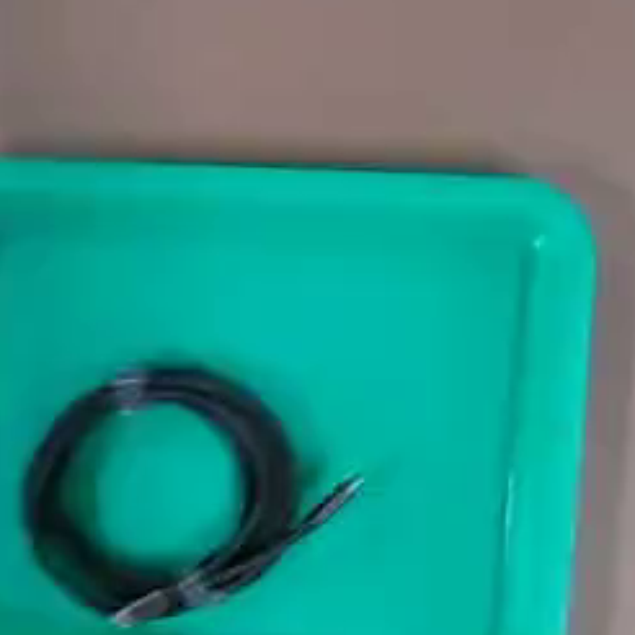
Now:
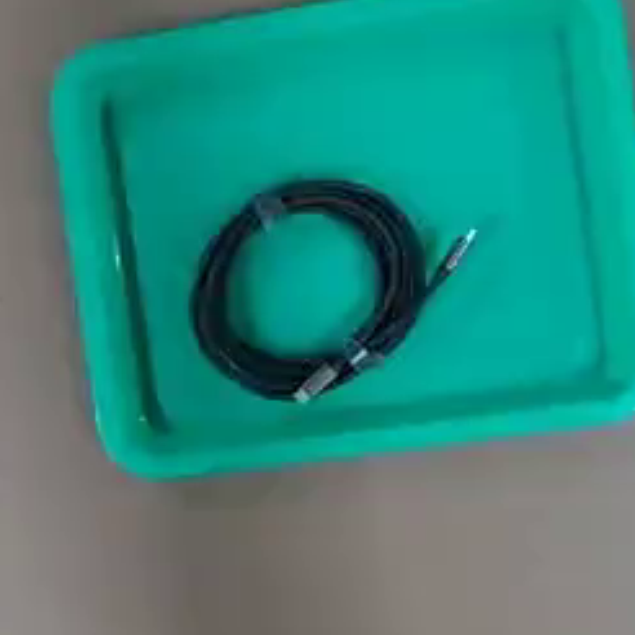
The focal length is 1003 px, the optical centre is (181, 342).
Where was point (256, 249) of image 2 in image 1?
[111, 431]
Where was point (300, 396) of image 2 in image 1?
[122, 619]
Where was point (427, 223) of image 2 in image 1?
[318, 448]
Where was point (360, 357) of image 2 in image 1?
[196, 592]
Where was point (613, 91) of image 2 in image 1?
[567, 353]
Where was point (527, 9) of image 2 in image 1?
[487, 227]
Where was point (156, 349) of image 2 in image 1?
out of view
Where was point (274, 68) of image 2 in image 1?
[180, 225]
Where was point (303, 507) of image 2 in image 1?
out of view
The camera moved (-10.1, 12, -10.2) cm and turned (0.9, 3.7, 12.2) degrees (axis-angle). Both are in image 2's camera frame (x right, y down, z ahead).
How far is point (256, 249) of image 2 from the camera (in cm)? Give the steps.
In image 1: (111, 431)
Lens distortion: small
Corrected for the turn = (111, 431) rotated by (-0.9, -3.7, -12.2) degrees = (68, 467)
Disparity in y = 467 - 249 = 218 px
Pixels from centre = 467 - 342 = 125 px
Depth = (focal length × move down - pixels from centre × move ahead) / disparity = (1003 × 12 - 125 × (-10.2)) / 218 = (12036 - (-1275)) / 218 = 13311 / 218 = 61.1 cm
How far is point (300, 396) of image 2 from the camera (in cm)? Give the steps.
In image 1: (122, 619)
Lens distortion: small
Corrected for the turn = (122, 619) rotated by (-0.9, -3.7, -12.2) degrees = (119, 650)
Disparity in y = 650 - 396 = 254 px
Pixels from centre = 650 - 342 = 308 px
Depth = (focal length × move down - pixels from centre × move ahead) / disparity = (1003 × 12 - 308 × (-10.2)) / 254 = (12036 - (-3141.6)) / 254 = 15177.6 / 254 = 59.8 cm
